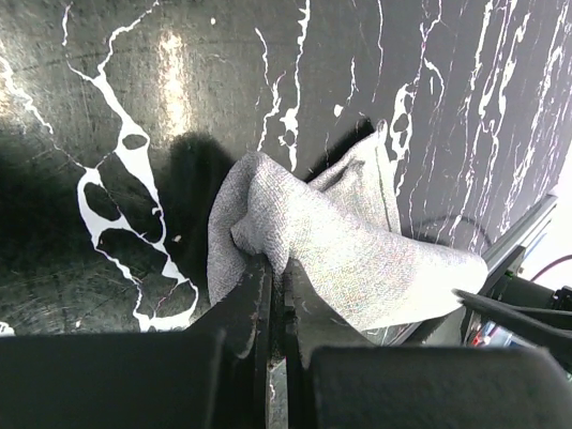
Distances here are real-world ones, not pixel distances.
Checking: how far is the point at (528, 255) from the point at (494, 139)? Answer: 0.41 meters
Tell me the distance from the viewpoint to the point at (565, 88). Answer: 0.51 meters
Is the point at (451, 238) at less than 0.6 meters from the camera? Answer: yes
